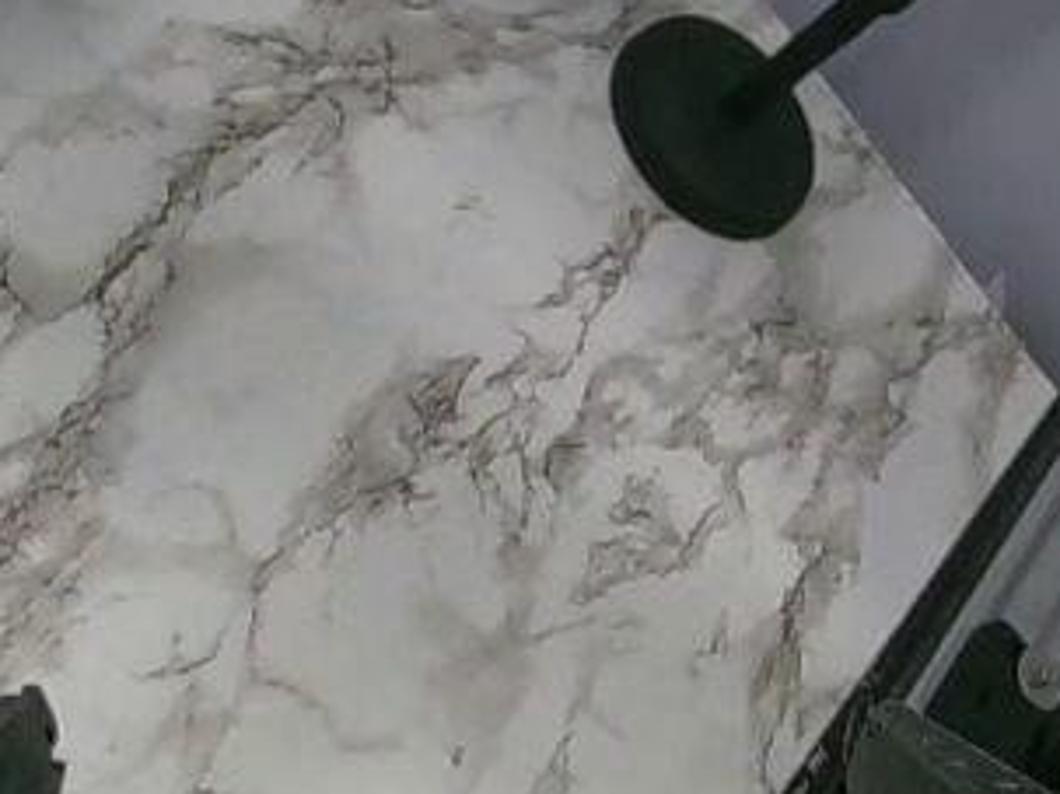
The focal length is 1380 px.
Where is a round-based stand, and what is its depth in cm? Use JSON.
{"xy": [732, 176], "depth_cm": 61.5}
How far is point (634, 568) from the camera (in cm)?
53.7
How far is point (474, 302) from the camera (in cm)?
53.3
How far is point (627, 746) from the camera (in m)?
0.509
